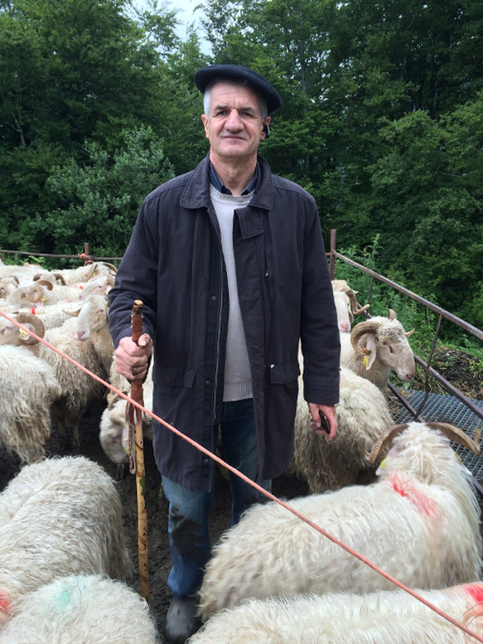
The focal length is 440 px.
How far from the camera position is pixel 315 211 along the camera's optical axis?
6.04 feet

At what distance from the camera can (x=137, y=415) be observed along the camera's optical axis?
5.75 feet

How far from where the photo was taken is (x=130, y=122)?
590 inches

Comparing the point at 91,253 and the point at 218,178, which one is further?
the point at 91,253

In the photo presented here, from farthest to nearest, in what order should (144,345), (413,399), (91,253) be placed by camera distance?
(91,253) → (413,399) → (144,345)

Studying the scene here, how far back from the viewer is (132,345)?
60.7 inches

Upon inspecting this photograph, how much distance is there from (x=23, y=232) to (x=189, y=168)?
6552mm

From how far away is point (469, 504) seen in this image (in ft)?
7.05

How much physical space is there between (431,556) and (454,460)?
59 cm

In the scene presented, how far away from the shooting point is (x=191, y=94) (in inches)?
755

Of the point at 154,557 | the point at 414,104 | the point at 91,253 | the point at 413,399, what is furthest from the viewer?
the point at 414,104

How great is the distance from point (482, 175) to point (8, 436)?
492 inches

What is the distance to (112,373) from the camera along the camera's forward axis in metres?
4.19

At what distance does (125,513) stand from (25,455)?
0.89 meters

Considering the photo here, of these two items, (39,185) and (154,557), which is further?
(39,185)

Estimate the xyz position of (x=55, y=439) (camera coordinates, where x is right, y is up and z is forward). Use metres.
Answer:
(-1.79, -1.13, 4.24)

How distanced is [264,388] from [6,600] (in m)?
1.20

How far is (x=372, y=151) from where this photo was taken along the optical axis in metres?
16.1

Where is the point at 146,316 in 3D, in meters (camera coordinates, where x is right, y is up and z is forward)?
(-0.37, 0.02, 1.74)

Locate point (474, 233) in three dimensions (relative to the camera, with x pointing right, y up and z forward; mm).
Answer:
(6416, 2449, 12180)

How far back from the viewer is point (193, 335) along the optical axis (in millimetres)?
1702

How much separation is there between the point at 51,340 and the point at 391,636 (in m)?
3.98

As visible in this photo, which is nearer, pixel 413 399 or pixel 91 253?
pixel 413 399
